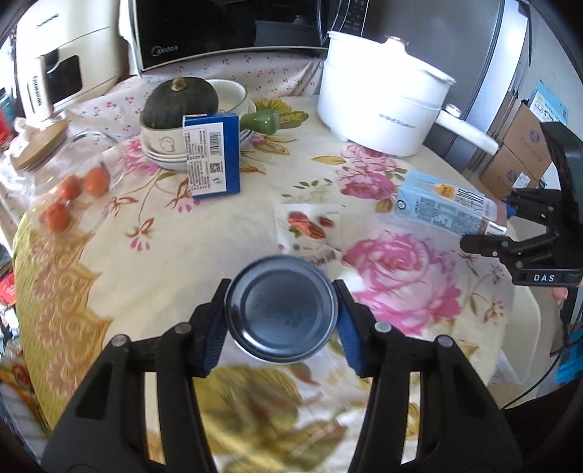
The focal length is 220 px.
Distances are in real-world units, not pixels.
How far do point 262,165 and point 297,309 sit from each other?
229 mm

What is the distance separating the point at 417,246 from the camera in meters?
0.234

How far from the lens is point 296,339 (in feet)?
0.287

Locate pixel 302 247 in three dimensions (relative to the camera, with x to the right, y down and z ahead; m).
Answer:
(0.021, 0.018, 0.220)

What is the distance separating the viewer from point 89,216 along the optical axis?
21.3 cm

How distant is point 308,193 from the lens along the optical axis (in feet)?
0.866

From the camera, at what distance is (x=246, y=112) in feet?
0.814

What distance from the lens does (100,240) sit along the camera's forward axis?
0.197m

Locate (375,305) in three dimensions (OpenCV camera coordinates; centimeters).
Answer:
(9.0, 7.3, 19.2)

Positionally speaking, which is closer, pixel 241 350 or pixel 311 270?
pixel 311 270

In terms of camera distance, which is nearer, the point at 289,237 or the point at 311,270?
the point at 311,270

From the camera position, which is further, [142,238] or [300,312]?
[142,238]

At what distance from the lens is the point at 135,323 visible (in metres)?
0.157

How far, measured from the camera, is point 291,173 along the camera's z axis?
0.282 m

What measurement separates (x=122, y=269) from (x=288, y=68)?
46.7 cm

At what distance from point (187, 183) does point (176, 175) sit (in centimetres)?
2.3

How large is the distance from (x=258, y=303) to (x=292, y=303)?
0.048 feet

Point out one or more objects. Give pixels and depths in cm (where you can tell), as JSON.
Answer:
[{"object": "round table", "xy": [175, 251], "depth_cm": 20.5}, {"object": "black Midea microwave", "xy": [233, 33]}, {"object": "glass jar", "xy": [62, 178]}, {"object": "upright blue box", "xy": [213, 154], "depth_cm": 21.5}, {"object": "white electric pot", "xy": [382, 105], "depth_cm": 25.9}, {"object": "crumpled snack wrapper", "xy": [309, 229], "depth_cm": 23.3}]
